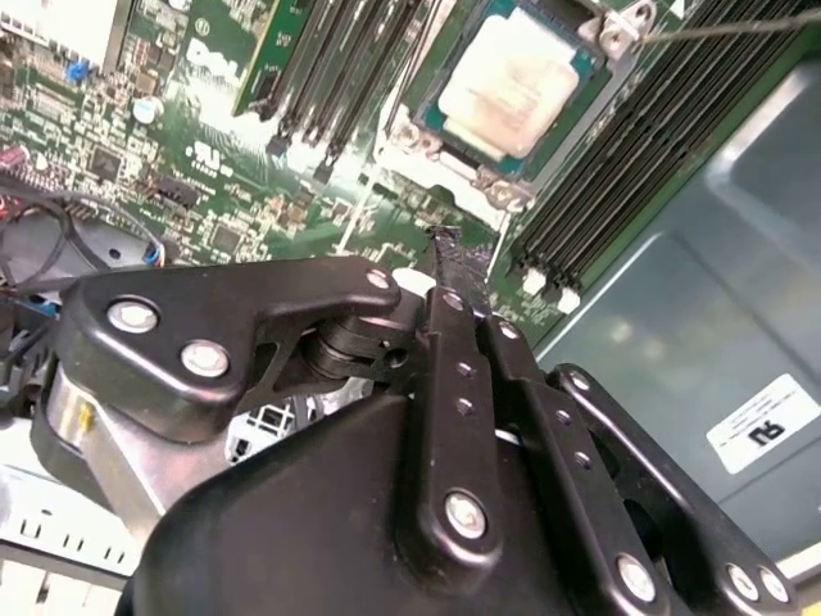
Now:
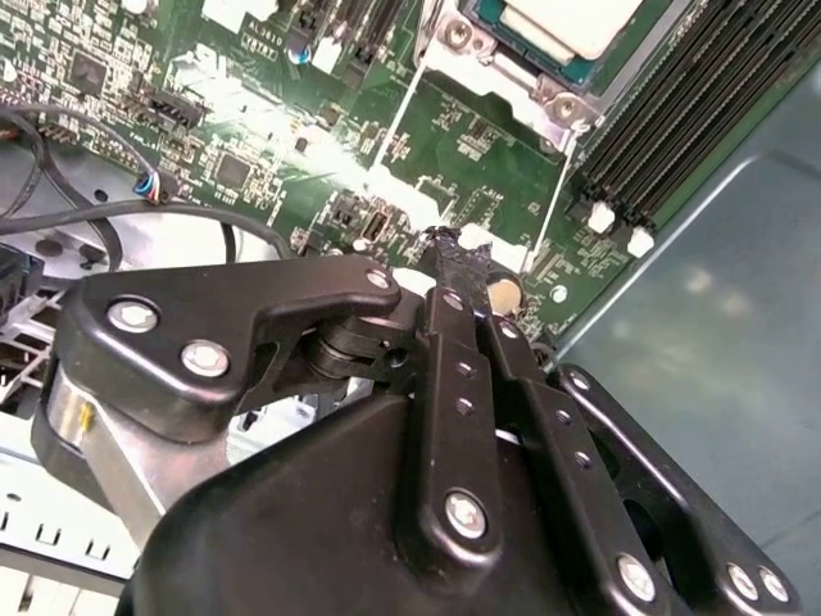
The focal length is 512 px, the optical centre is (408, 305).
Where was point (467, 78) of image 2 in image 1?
[416, 174]
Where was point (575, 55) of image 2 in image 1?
[506, 154]
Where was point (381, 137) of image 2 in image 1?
[350, 213]
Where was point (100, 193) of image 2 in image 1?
[114, 251]
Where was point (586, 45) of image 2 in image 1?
[515, 146]
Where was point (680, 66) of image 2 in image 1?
[597, 159]
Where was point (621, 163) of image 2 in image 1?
[552, 235]
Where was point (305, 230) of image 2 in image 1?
hidden
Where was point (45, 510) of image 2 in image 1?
[71, 523]
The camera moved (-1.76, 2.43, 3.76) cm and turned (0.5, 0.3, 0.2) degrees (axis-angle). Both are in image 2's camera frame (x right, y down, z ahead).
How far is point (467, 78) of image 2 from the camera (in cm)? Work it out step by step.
Same point in image 1: (416, 174)
Lens distortion: small
With the camera's turn undone = (416, 174) rotated by (-0.5, -0.3, -0.2) degrees = (413, 179)
Shift in y = 179 - 78 = 101 px
Pixels from centre = 179 - 305 = -126 px
Depth = (focal length * move down - pixels from centre * move ahead) / shift = (512 * 2.43 - (-126) * 3.76) / 101 = (1244.16 - (-473.76)) / 101 = 1717.92 / 101 = 17.0 cm
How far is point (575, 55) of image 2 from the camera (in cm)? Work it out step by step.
Same point in image 1: (506, 154)
Lens distortion: small
With the camera's turn undone = (506, 154) rotated by (-0.5, -0.3, -0.2) degrees = (502, 159)
Shift in y = 159 - 55 = 104 px
Pixels from centre = 159 - 305 = -146 px
Depth = (focal length * move down - pixels from centre * move ahead) / shift = (512 * 2.43 - (-146) * 3.76) / 104 = (1244.16 - (-548.96)) / 104 = 1793.12 / 104 = 17.2 cm
